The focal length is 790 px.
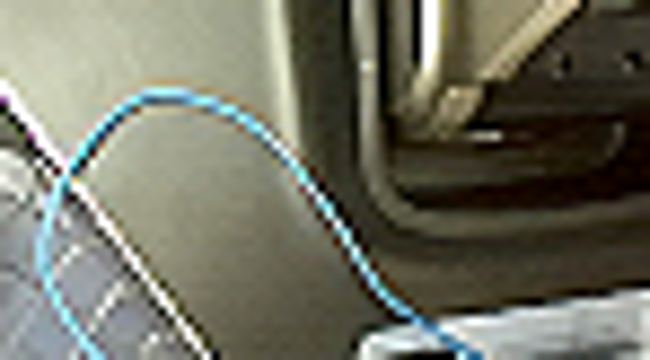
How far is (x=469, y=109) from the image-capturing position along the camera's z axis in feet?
1.162

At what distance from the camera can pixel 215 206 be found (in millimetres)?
385

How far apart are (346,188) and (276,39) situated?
0.273 ft

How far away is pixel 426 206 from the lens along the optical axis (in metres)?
0.408

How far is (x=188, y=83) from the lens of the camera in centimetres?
38.3

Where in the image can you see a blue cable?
(197, 109)

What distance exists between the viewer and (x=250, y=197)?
15.37 inches

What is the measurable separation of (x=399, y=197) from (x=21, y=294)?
0.404 meters

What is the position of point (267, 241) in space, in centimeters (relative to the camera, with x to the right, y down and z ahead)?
(-2.9, 3.0, 39.3)

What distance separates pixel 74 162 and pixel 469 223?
0.633ft

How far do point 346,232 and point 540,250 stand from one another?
4.28 inches

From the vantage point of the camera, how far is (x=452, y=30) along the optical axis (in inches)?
12.91

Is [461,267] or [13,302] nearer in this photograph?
[461,267]

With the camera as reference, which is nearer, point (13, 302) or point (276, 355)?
point (276, 355)

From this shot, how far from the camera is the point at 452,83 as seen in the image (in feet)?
1.111

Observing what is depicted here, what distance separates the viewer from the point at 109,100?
372 mm

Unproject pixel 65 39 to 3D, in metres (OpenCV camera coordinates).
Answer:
(-0.125, -0.068, 0.367)
